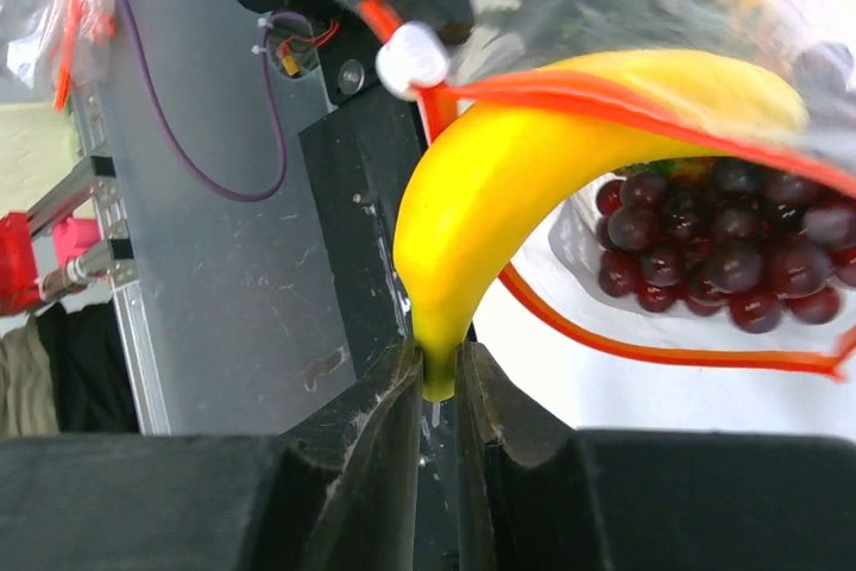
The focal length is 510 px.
<question>The smooth yellow banana at (513, 157): left or right of the hand?</question>
<answer>right</answer>
